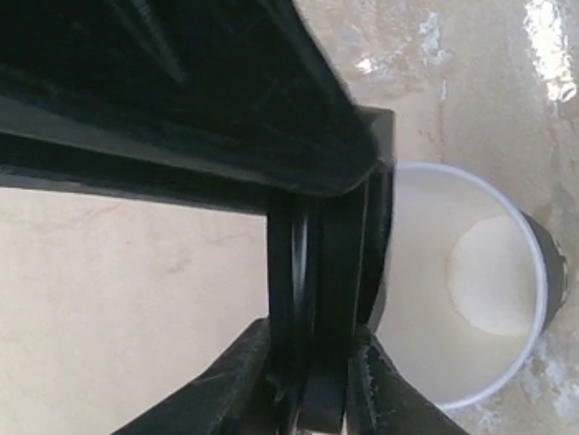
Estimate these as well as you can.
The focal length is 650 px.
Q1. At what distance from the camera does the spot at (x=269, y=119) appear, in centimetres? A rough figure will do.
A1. approx. 10 centimetres

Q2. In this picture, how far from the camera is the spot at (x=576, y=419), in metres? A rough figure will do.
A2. approx. 0.29 metres

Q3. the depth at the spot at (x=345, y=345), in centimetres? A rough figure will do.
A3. approx. 12 centimetres

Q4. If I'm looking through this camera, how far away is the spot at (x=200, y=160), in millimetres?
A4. approx. 95 millimetres

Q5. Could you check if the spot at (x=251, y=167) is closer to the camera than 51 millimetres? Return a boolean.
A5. false

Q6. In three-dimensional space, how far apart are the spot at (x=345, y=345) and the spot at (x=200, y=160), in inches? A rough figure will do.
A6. approx. 2 inches

